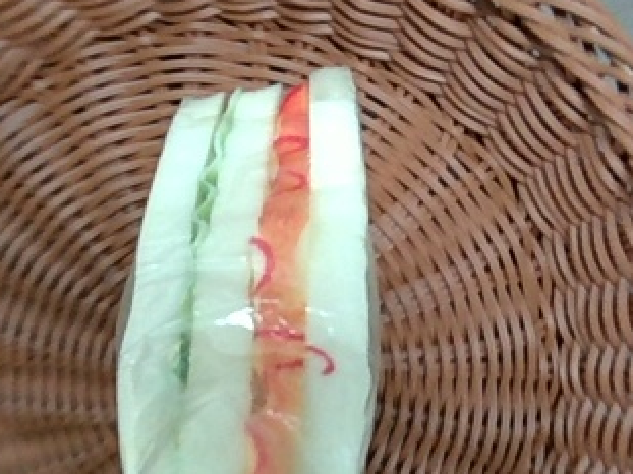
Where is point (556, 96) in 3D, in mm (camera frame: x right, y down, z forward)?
(64, -37, 216)

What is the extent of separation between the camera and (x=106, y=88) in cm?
24.8

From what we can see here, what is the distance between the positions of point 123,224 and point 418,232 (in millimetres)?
93

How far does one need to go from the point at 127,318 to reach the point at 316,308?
0.128ft

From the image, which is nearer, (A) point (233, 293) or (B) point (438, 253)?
(A) point (233, 293)

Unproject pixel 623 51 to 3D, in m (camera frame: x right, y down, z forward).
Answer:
(0.077, -0.046, 0.203)

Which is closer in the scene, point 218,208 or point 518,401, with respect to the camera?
point 218,208

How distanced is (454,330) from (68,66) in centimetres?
14.6

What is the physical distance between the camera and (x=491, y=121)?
0.242 metres

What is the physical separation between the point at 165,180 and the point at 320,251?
3.9cm

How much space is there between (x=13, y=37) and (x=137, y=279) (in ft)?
0.365

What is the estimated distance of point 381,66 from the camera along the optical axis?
0.829 ft

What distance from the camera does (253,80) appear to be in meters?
0.249

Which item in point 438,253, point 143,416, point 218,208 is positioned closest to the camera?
point 143,416

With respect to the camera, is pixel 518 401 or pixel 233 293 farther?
pixel 518 401

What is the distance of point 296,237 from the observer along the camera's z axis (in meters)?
0.163

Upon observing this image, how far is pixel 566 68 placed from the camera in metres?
0.205

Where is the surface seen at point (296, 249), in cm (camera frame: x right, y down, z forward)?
(-0.4, 0.3, 16.1)

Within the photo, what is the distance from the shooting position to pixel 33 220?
0.250 metres

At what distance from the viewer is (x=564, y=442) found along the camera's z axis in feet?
0.822

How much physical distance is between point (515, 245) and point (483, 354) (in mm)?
36

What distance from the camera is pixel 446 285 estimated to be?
248 mm

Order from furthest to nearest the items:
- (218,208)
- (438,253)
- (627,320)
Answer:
1. (438,253)
2. (627,320)
3. (218,208)
